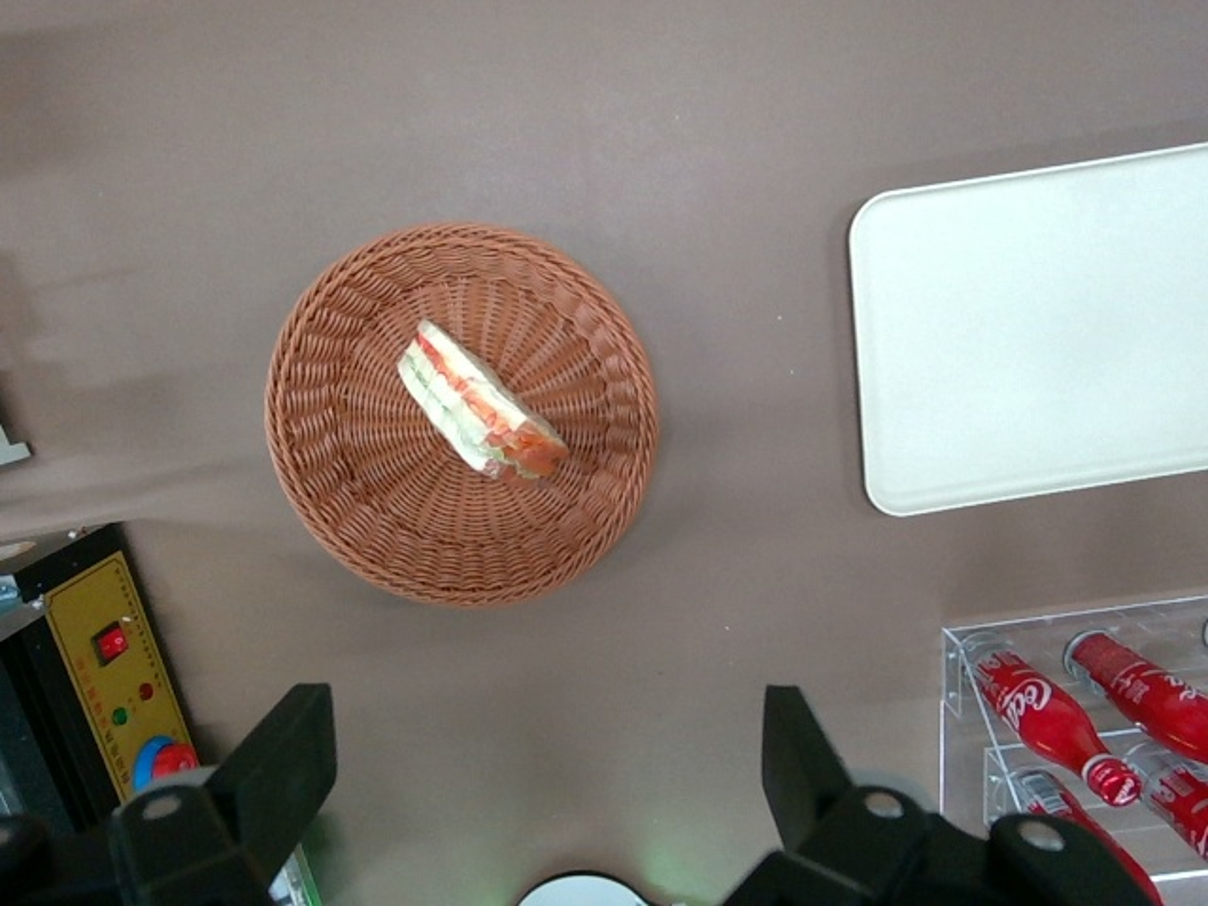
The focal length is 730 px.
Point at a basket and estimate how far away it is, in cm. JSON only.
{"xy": [342, 491], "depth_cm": 59.0}
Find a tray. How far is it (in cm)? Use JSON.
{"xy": [1039, 321], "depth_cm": 59.1}
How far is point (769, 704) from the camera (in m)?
0.139
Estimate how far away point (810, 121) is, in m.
0.552
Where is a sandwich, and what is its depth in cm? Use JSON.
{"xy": [476, 401], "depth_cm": 49.5}
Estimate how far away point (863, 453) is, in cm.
61.5
